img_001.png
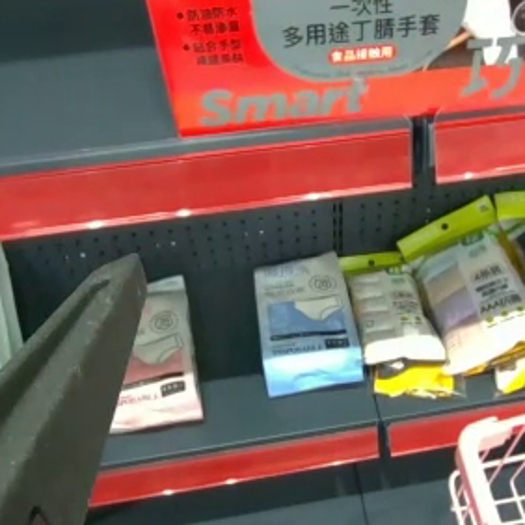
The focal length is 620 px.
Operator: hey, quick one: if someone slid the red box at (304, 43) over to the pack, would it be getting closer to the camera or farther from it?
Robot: farther
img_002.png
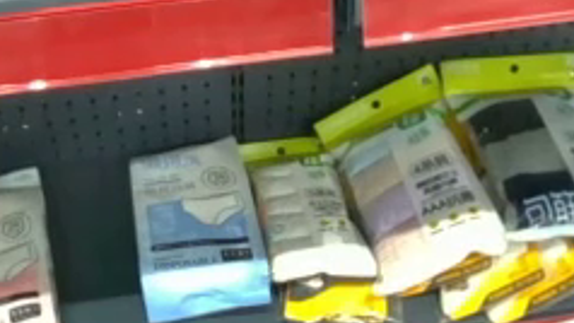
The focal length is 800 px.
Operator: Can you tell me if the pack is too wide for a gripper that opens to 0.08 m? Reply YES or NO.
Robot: YES
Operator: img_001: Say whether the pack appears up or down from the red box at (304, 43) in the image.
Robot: down
